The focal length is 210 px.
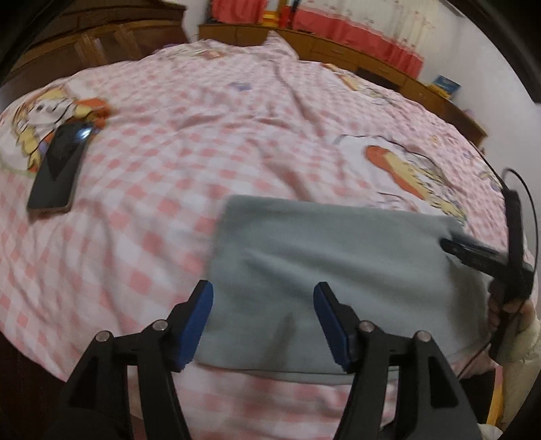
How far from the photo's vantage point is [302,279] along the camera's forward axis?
15.3 cm

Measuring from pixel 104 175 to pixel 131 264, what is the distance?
0.12m

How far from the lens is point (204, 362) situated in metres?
0.12

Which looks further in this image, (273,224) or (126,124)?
(126,124)

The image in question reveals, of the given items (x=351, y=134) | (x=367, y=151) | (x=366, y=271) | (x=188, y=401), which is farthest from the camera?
(x=351, y=134)

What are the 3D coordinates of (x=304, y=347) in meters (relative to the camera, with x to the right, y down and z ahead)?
(0.032, 0.087, 0.136)

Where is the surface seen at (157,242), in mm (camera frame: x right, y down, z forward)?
(-83, 9, 149)

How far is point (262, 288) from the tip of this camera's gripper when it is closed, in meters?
0.02

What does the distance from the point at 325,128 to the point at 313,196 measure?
242mm

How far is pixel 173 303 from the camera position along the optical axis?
13.8cm

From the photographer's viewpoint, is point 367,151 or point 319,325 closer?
point 319,325

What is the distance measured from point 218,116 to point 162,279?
0.28 metres

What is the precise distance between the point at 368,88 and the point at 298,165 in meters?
0.76

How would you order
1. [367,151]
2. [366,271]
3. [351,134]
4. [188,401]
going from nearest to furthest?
[188,401], [366,271], [367,151], [351,134]

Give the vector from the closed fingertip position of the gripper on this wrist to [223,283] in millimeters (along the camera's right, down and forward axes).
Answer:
(-28, 3, 13)

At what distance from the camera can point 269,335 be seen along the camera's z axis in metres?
0.14

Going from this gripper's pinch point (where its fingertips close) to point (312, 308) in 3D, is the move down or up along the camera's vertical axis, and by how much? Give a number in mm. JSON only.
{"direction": "down", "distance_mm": 23}

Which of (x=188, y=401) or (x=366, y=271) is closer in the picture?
(x=188, y=401)

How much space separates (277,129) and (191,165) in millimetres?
188

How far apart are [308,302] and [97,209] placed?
0.20 metres

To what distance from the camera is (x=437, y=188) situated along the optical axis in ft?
0.95

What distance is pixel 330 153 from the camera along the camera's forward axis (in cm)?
30.4

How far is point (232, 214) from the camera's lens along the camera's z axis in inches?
6.27

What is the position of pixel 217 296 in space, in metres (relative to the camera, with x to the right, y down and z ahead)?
(-0.032, 0.047, 0.141)

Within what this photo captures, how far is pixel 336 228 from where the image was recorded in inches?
6.75

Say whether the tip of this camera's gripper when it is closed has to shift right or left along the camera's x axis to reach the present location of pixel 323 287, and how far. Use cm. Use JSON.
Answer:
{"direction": "right", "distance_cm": 3.4}

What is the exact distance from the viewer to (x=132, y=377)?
106 millimetres
